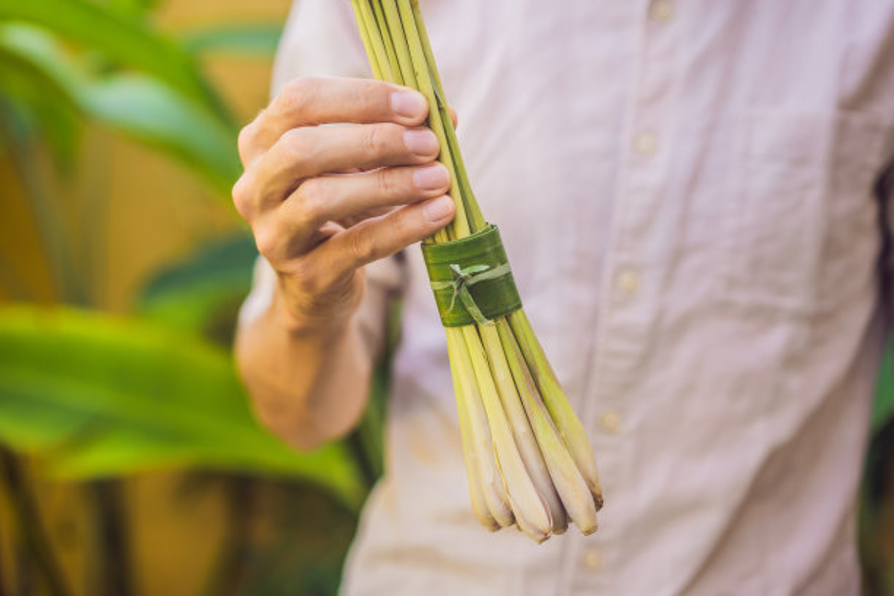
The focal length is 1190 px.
[request] What would you say the width of the green leaf tie is? Tell me briefly.
[reply] The green leaf tie: about 0.040m.
[request] Say the depth of the lemongrass stalk @ x=507, y=449. Tell me briefly.
[reply] I'd say 0.566m.
